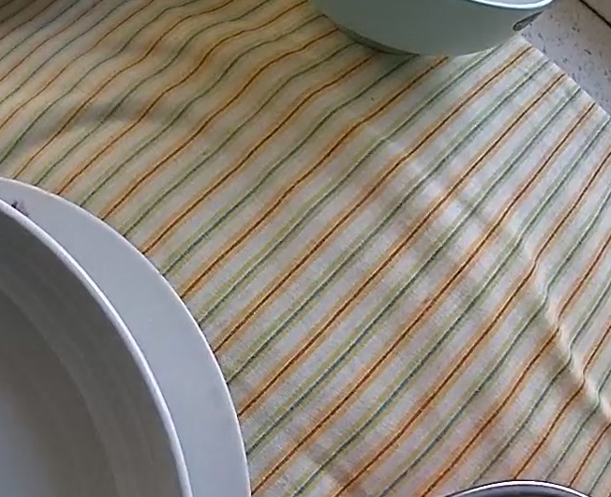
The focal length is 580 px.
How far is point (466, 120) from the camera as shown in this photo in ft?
0.72

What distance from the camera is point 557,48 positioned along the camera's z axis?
313 mm

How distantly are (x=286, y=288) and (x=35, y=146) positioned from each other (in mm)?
99

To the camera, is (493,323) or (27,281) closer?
(27,281)

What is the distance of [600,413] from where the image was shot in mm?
180

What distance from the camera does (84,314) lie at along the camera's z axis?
0.353ft

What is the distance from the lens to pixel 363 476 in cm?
16.0

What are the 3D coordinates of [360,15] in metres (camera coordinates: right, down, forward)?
(0.022, -0.082, 0.190)

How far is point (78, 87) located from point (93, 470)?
138 mm

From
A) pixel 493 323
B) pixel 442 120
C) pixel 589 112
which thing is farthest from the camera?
pixel 589 112

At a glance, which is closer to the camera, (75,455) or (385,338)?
(75,455)

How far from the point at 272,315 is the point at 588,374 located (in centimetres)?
11.5

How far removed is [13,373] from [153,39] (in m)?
0.14

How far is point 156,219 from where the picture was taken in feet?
0.59

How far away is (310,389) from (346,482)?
0.096ft

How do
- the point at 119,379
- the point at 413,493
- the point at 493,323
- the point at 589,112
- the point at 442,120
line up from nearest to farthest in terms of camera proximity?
the point at 119,379 → the point at 413,493 → the point at 493,323 → the point at 442,120 → the point at 589,112

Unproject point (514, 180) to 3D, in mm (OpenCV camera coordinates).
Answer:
(80, -30, 214)

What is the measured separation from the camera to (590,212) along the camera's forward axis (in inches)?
8.62

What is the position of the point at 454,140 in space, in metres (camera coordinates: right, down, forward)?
(0.057, -0.043, 0.214)

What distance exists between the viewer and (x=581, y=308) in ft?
0.65

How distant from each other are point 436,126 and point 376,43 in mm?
39

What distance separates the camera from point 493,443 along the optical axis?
0.17m

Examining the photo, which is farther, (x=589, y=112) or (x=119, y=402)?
(x=589, y=112)
